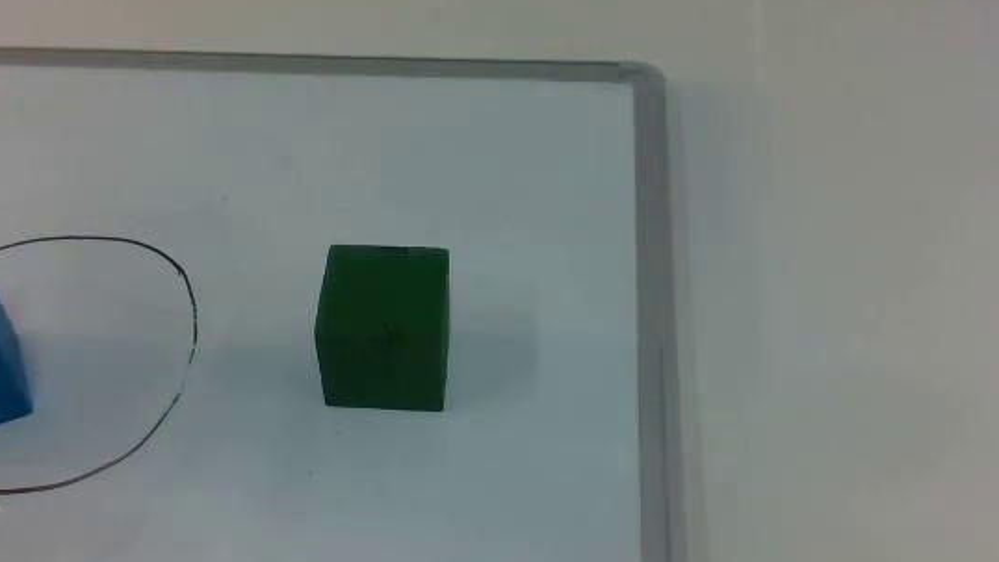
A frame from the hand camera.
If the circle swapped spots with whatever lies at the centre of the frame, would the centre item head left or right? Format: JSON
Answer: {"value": "left"}
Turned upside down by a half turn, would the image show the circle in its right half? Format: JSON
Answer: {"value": "yes"}
